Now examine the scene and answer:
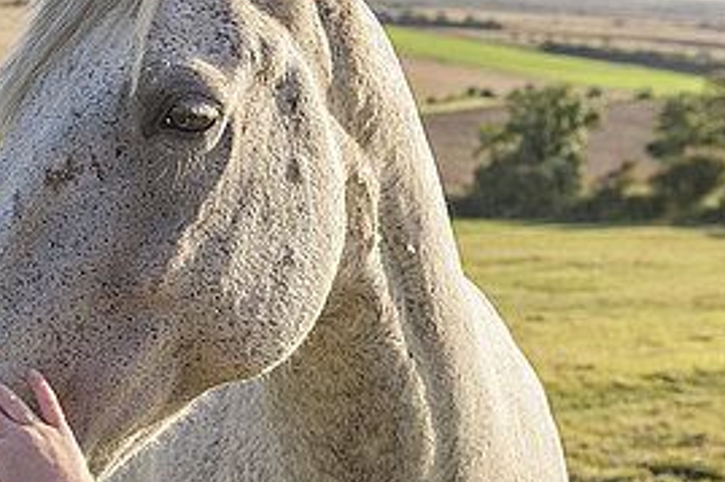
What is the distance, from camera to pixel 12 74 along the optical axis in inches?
60.8

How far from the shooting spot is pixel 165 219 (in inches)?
58.1

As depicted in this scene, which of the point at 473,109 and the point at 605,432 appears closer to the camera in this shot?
the point at 605,432

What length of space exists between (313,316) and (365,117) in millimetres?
403

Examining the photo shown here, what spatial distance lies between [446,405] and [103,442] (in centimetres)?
82

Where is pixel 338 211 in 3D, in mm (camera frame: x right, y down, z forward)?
(-45, -52, 1653)

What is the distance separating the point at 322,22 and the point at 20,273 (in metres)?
0.73

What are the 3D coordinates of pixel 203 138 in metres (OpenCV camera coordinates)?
(-0.26, -0.16, 1.50)

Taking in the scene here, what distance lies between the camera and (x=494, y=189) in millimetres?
46222

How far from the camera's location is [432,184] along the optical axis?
1974mm

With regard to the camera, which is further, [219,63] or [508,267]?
[508,267]

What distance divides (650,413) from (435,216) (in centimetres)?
834

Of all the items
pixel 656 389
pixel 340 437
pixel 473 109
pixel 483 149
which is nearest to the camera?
pixel 340 437

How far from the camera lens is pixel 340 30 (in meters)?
1.76

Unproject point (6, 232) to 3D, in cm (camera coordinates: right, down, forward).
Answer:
(-54, -1, 138)

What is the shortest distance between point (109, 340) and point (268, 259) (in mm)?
290

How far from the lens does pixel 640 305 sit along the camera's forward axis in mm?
17426

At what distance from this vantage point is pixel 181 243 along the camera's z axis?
1.48 m

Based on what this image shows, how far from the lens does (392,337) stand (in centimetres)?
188

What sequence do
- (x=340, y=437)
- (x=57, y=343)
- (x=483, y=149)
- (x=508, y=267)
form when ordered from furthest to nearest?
(x=483, y=149)
(x=508, y=267)
(x=340, y=437)
(x=57, y=343)

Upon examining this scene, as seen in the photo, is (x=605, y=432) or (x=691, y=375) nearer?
(x=605, y=432)

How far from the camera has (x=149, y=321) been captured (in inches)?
58.3

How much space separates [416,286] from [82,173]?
0.76 m
